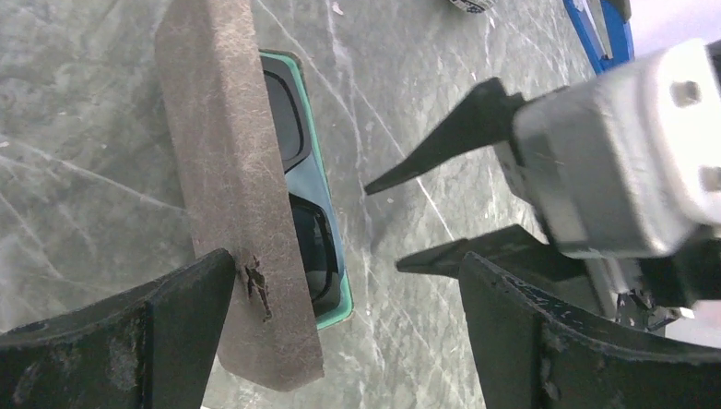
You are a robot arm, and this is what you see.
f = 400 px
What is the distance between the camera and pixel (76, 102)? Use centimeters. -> The camera is 18.3cm from pixel (76, 102).
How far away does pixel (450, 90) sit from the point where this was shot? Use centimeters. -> Close to 34.5cm.
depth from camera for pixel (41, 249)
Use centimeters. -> Around 16.7cm.
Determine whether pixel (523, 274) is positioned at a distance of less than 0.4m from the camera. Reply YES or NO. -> YES
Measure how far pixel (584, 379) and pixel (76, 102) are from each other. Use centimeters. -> Best guess: 21.9cm.
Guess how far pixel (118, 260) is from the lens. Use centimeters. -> Around 18.3cm.
